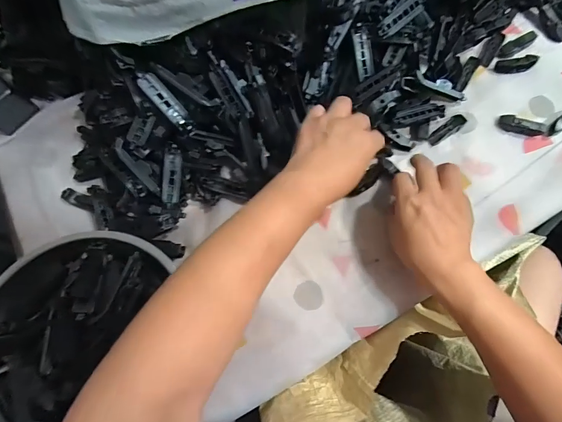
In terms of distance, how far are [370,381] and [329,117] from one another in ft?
0.837

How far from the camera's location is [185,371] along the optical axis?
0.222 m

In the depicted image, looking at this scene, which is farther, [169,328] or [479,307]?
[479,307]

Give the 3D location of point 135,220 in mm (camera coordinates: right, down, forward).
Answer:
(-162, 11, 404)

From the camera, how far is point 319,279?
1.224ft

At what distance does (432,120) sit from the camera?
0.416 m

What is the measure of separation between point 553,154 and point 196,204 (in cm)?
44.0

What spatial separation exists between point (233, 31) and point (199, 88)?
76 millimetres

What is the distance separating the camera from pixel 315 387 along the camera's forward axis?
356 mm

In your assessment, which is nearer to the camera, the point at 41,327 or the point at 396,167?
the point at 41,327

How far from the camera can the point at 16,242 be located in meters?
0.433

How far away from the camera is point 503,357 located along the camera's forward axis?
262mm

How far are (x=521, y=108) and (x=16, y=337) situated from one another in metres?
0.593

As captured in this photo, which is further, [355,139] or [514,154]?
[514,154]

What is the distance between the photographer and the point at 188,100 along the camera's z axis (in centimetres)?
38.1

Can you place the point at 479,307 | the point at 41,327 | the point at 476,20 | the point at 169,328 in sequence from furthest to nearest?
the point at 476,20
the point at 41,327
the point at 479,307
the point at 169,328

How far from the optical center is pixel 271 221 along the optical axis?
27.2 cm

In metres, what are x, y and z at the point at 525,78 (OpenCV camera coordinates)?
(0.321, -0.173, 0.408)

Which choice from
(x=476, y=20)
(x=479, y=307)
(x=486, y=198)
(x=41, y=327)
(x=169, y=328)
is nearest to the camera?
(x=169, y=328)

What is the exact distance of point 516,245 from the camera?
1.361ft

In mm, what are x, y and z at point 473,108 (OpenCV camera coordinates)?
(243, -129, 399)

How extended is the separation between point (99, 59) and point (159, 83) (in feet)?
0.201

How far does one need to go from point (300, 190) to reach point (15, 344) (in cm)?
28.6
